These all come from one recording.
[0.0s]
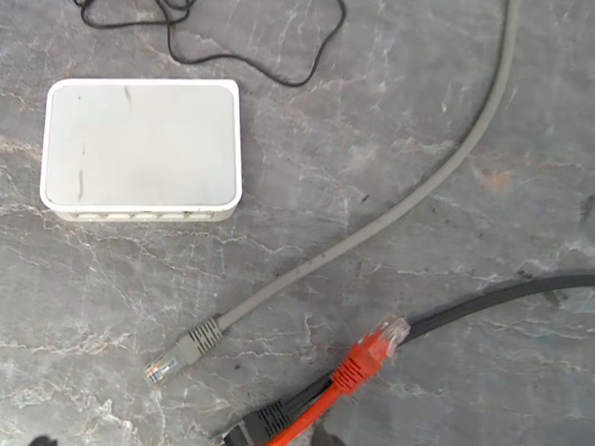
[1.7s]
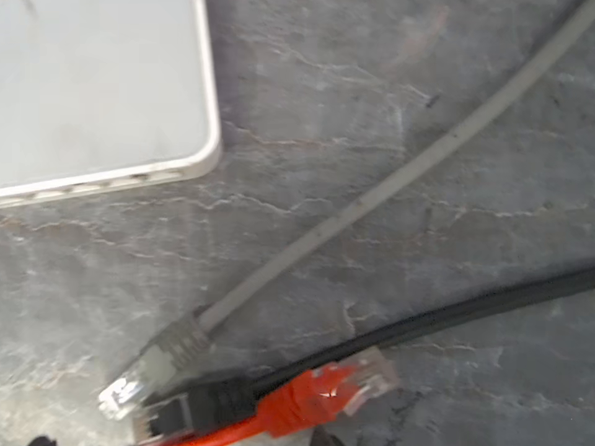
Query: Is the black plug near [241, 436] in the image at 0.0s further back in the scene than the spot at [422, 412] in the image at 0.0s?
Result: no
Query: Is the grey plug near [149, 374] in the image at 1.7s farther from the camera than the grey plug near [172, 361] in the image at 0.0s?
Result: no
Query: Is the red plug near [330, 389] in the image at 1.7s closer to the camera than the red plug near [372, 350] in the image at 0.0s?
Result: yes
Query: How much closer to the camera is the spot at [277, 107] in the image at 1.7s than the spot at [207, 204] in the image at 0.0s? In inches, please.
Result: 2.0
